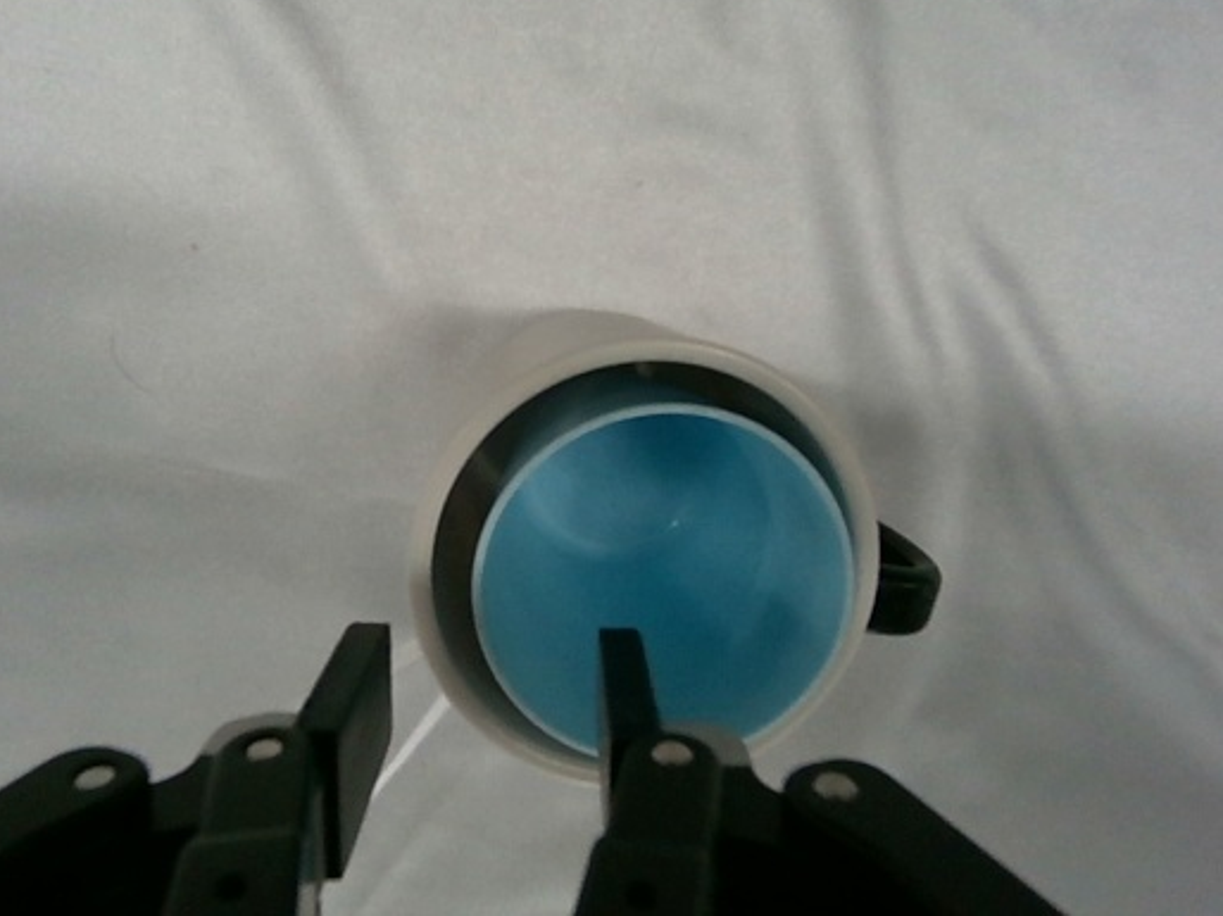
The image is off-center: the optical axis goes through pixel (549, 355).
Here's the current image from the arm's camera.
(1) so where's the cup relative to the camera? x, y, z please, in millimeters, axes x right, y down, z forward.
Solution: (23, 34, 258)
